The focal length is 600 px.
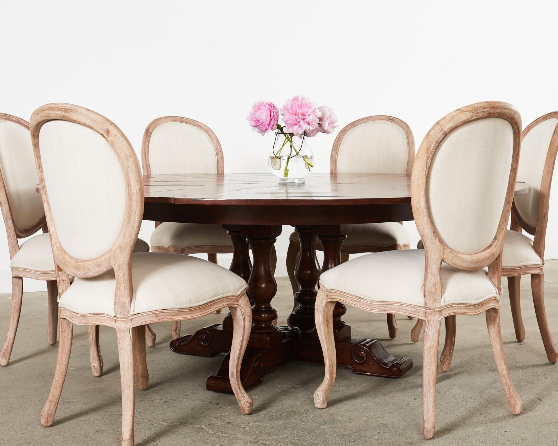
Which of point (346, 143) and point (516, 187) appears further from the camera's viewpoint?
point (346, 143)

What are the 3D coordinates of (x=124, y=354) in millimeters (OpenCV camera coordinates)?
(-448, 382, 1736)

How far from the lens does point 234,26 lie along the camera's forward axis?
4.17 meters

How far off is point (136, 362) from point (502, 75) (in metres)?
3.90

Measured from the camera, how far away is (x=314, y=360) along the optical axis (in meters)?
2.49

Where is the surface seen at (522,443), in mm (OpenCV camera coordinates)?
(725, 658, 1781)

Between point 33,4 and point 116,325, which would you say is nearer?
point 116,325

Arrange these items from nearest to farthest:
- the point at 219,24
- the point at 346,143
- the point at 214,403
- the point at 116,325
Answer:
the point at 116,325 → the point at 214,403 → the point at 346,143 → the point at 219,24

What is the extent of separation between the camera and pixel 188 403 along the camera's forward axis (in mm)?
2105

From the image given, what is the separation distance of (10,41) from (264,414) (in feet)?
9.90

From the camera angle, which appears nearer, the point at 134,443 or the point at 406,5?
the point at 134,443

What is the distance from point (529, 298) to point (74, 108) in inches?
119

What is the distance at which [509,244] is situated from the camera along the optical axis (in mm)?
2461

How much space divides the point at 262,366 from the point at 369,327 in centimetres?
101

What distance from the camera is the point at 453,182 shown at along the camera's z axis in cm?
175

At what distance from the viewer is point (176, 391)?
2.22 meters

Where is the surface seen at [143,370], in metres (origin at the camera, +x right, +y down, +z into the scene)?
(-0.51, 0.55, 2.22)

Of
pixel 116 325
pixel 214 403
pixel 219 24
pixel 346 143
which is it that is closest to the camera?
pixel 116 325

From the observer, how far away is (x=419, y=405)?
2.07m

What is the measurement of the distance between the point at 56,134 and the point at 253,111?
34.1 inches

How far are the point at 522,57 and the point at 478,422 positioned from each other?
12.4 ft

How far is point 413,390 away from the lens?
2.21 metres

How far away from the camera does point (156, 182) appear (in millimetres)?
2534
